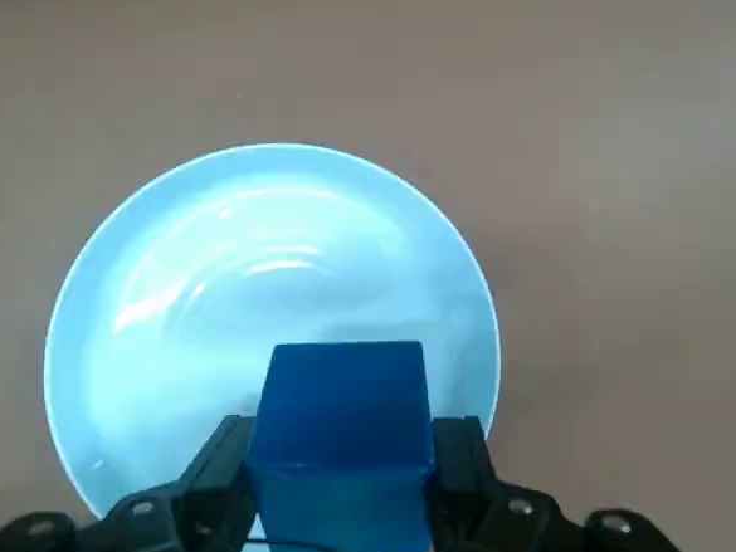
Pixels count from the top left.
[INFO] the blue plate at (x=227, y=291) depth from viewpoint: 0.215 meters.
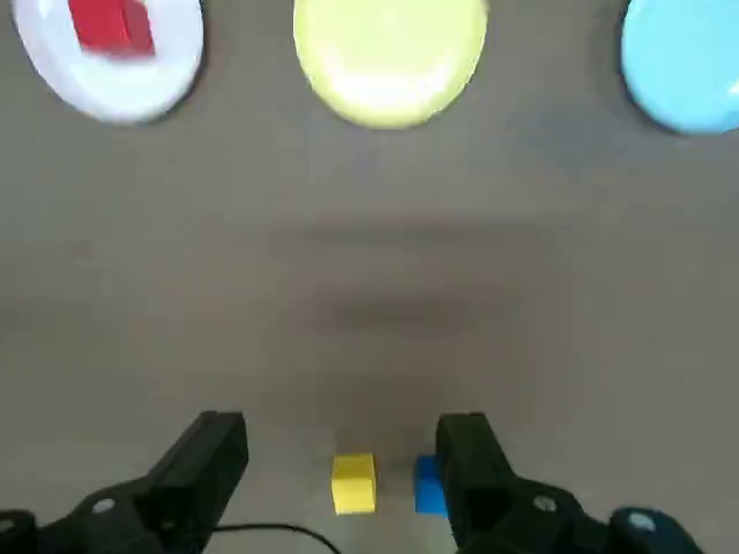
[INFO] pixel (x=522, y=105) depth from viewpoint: 0.453 meters.
